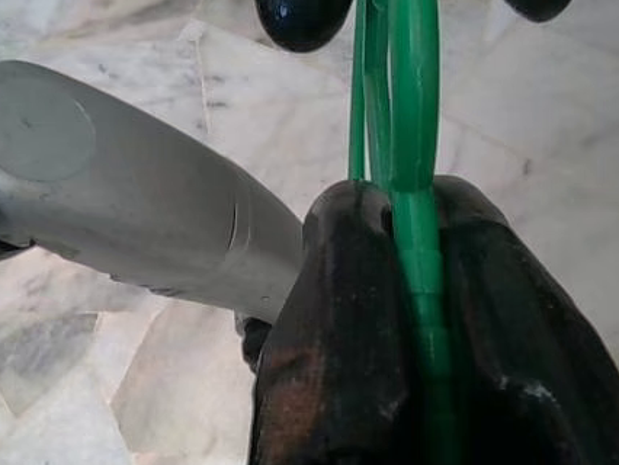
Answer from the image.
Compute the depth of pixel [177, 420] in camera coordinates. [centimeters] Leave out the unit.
82.7
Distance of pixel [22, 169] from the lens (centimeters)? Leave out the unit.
23.7
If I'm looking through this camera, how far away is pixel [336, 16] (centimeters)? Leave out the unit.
9.4
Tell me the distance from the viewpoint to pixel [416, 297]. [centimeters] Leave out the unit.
6.6
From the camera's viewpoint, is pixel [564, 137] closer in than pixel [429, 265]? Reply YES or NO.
NO
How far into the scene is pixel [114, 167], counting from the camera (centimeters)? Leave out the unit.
25.8
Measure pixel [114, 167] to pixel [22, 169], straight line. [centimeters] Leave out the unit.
3.6
